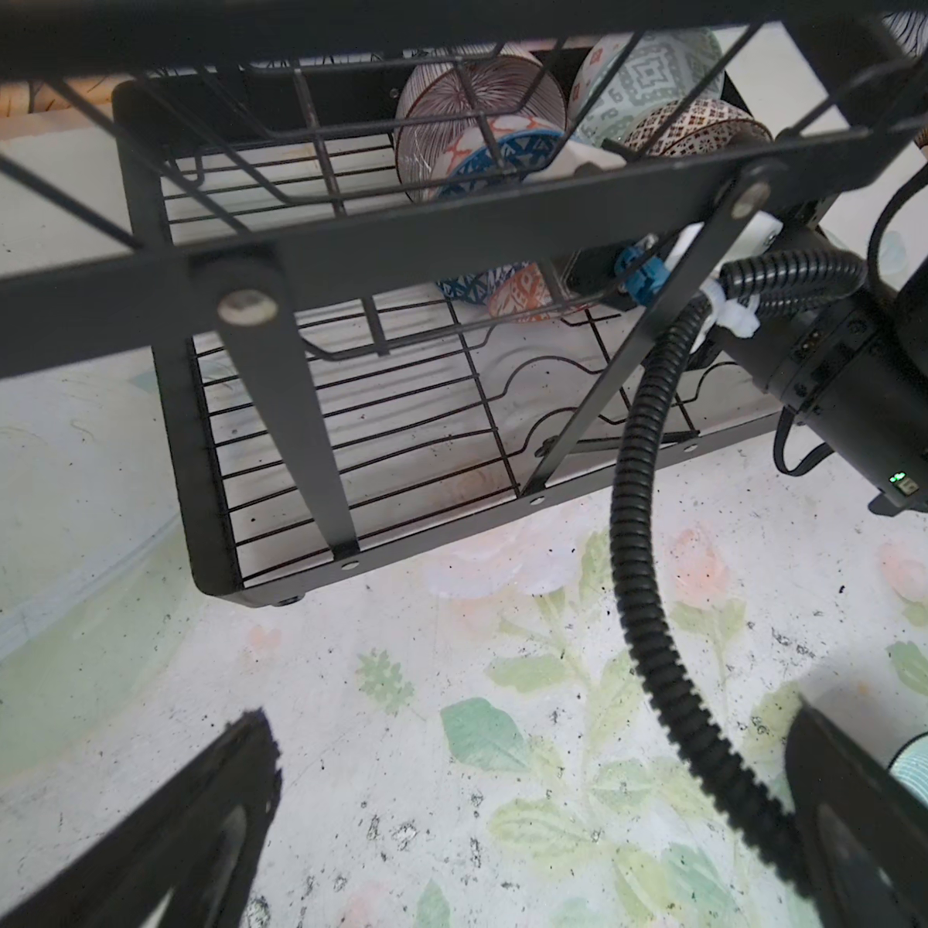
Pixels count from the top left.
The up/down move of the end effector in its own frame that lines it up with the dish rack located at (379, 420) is 44 mm down.
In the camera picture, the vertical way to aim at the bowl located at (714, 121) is up.
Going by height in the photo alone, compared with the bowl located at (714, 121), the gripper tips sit lower.
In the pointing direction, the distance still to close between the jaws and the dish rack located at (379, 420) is 238 mm.
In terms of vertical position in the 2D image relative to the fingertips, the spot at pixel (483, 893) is further down.
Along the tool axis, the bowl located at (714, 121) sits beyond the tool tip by 280 mm.
